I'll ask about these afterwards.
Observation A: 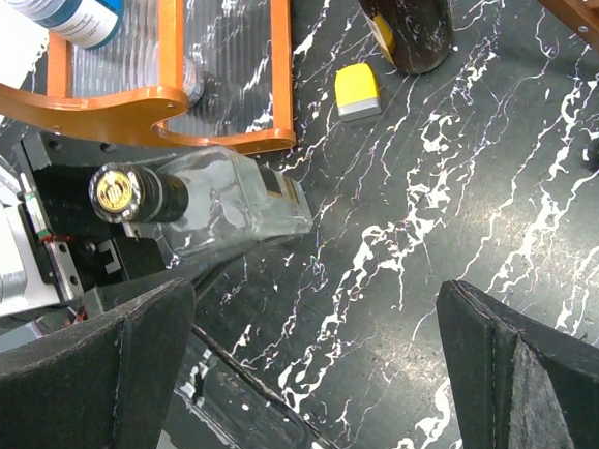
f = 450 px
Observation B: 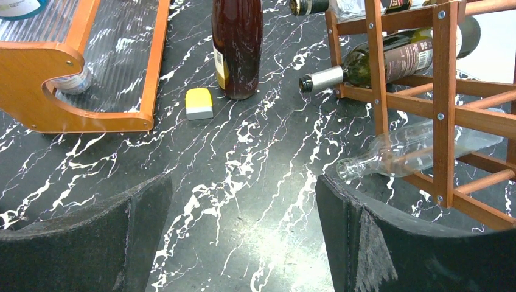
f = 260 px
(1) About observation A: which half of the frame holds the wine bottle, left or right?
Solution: Right
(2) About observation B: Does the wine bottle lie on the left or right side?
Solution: Right
